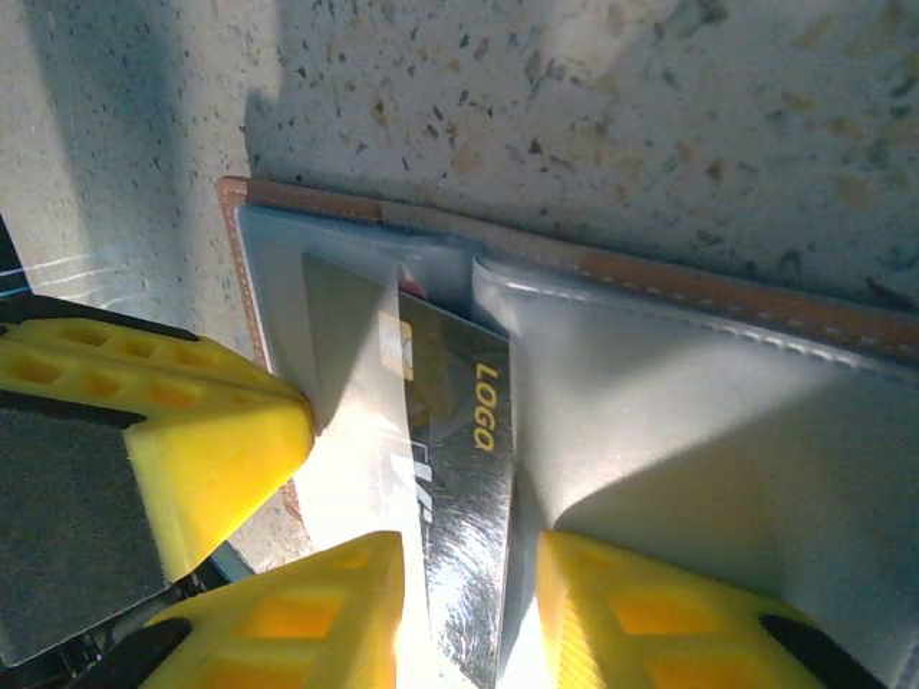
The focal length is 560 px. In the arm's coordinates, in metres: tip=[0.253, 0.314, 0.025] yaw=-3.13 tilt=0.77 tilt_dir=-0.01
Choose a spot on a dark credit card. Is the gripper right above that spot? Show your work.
Dark credit card: at (467, 460)
Where the gripper would land: (495, 538)
Error right in the image ≈ -0.006 m
Error up in the image ≈ 0.014 m
Image right, in the arm's axes = (cos(yaw), sin(yaw)) = (cos(-3.13), sin(-3.13)) = (-1.000, -0.012)
Image up, in the arm's axes = (-sin(yaw), cos(yaw)) = (0.012, -1.000)
Move = error right × image right + error up × image up = -0.006 × (-1.000, -0.012) + 0.014 × (0.012, -1.000) = (0.006, -0.014) m
Target = tip + move = (0.253, 0.314) + (0.006, -0.014) = (0.259, 0.300) m
Distance to move = √(0.006² + (-0.014)²) = 0.015 m
Lined up (within 0.02 m)? 0.015 < 0.02, so yes
